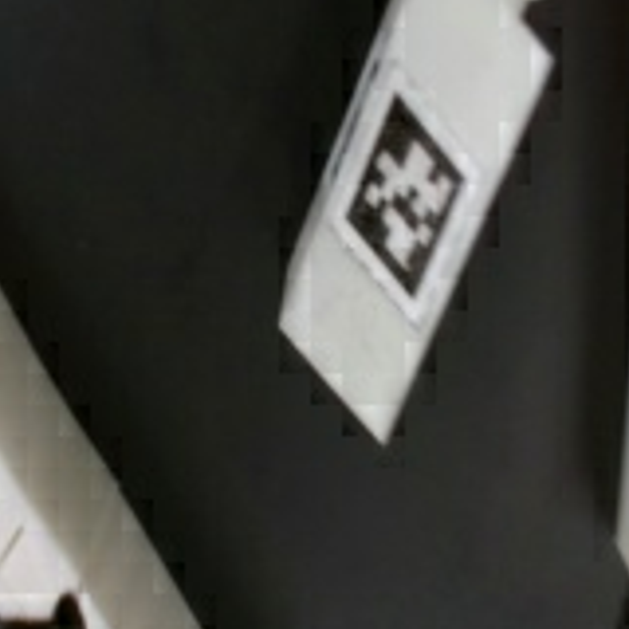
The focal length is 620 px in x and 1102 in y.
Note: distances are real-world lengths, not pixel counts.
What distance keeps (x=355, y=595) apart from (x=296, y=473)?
0.03 meters

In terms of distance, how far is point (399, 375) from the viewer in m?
0.15

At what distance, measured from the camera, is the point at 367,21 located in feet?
0.54

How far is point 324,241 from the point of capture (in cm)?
14.4

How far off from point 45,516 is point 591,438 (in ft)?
0.50

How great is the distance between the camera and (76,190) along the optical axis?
175mm

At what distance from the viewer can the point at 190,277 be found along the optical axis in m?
0.18

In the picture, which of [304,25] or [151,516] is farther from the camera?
[151,516]

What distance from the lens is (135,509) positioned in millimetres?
191

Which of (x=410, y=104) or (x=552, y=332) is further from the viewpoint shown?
(x=552, y=332)

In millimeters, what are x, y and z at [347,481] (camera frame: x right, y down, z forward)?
(10, 28, 186)

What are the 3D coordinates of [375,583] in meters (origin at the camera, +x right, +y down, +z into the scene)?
(0.019, 0.047, 0.191)

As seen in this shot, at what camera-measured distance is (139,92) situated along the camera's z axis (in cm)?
17.0

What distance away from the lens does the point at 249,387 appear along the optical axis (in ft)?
0.60

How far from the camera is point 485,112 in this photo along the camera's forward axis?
0.14m

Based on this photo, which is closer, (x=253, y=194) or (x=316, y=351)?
(x=316, y=351)

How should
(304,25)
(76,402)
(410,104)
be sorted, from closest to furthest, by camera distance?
(410,104) → (304,25) → (76,402)

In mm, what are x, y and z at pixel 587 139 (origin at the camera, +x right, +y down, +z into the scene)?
(73, -26, 166)

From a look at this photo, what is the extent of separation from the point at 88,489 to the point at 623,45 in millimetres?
161

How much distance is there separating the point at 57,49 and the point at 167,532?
0.279ft

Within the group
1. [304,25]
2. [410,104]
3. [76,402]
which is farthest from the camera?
[76,402]

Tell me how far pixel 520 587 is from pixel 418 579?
0.03m
